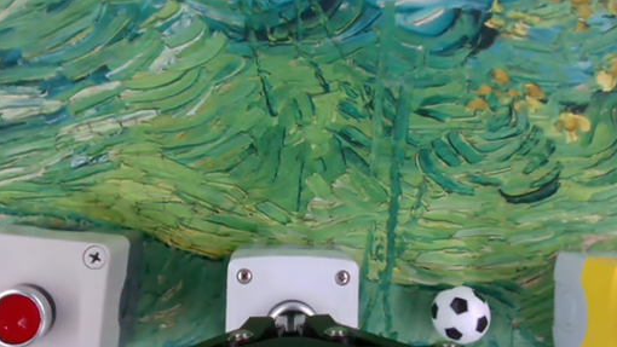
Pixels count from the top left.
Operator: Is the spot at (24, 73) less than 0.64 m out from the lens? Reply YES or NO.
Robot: YES
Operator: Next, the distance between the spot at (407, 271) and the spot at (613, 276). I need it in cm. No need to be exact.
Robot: About 12 cm
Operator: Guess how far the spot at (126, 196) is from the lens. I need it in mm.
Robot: About 349 mm
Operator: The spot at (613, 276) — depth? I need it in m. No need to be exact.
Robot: About 0.31 m
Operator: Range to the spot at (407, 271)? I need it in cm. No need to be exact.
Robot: About 36 cm
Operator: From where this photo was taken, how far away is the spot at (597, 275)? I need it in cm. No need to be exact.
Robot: About 32 cm
